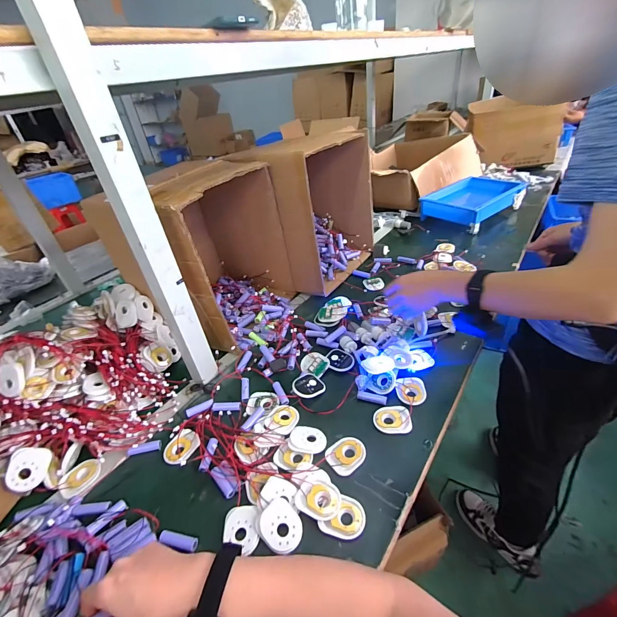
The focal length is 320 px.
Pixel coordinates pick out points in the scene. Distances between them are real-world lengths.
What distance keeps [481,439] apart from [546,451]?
0.607 metres

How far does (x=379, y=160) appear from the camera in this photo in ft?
4.724

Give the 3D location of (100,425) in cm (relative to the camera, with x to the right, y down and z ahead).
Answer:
(-34.6, 19.5, 53.5)

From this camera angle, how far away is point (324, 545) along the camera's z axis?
0.395 m

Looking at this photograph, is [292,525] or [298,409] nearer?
[292,525]

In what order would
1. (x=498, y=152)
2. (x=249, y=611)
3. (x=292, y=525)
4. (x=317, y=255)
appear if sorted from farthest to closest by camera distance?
(x=498, y=152) > (x=317, y=255) > (x=292, y=525) > (x=249, y=611)

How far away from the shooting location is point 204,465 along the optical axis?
49.4cm

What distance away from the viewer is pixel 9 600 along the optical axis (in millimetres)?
366

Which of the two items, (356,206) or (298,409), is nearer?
(298,409)

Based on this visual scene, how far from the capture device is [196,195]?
0.527m

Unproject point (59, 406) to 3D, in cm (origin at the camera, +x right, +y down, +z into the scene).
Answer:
(-41.9, 16.5, 54.1)

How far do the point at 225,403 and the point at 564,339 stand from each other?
1.909 ft

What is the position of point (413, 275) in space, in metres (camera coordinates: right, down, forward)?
(0.180, -0.056, 0.551)

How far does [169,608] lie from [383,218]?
3.545 ft

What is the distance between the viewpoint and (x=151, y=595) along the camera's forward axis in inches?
12.21

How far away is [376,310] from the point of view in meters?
0.742

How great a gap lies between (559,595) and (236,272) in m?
1.206

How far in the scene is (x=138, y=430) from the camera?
0.549 metres

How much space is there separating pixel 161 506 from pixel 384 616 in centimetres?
32.7

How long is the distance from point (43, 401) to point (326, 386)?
486mm

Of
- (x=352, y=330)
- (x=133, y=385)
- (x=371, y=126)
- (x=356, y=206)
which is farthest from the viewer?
(x=371, y=126)

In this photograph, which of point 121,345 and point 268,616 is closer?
point 268,616

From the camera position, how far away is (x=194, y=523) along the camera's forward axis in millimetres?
437
